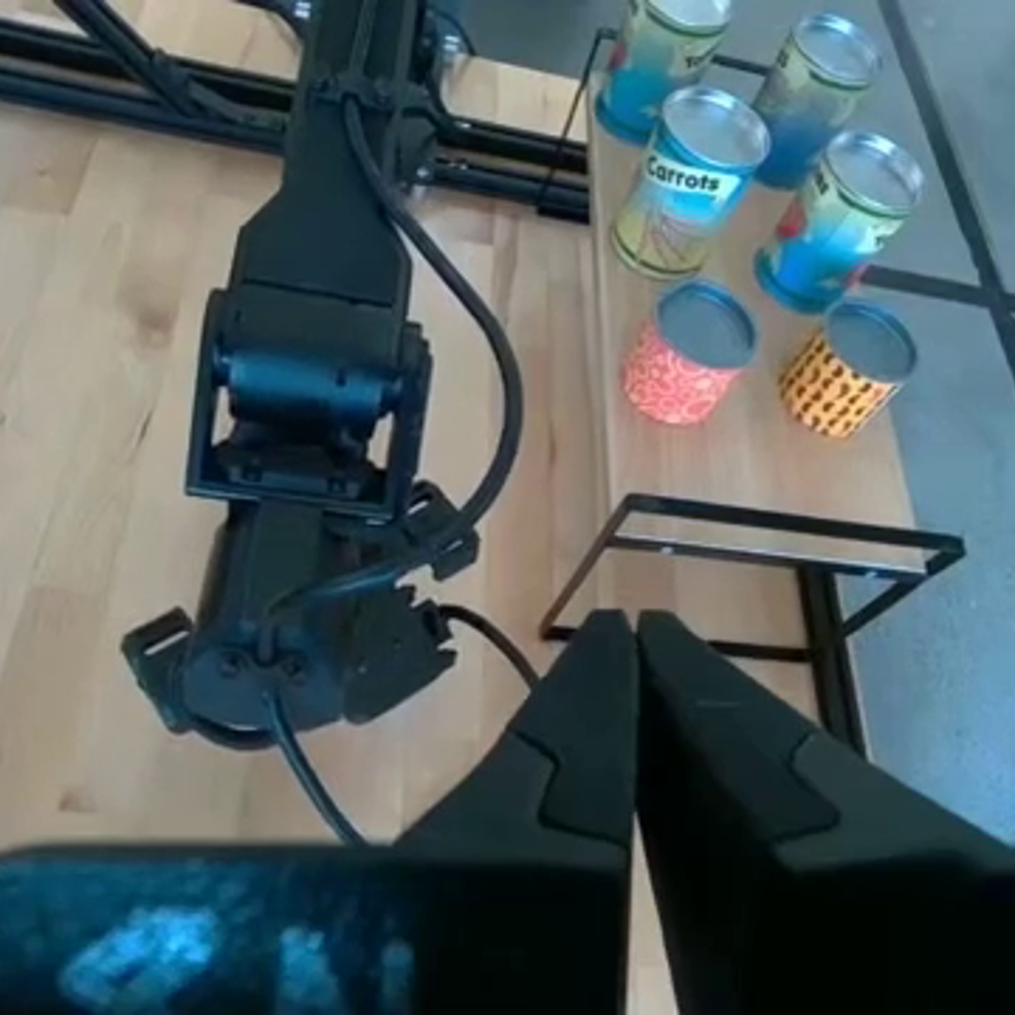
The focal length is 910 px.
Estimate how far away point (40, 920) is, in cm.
3.3
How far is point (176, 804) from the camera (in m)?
0.511
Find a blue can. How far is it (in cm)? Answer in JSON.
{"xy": [669, 40], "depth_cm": 60.3}
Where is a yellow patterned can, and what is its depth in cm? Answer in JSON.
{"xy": [850, 367], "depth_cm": 53.2}
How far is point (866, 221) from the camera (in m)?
0.556
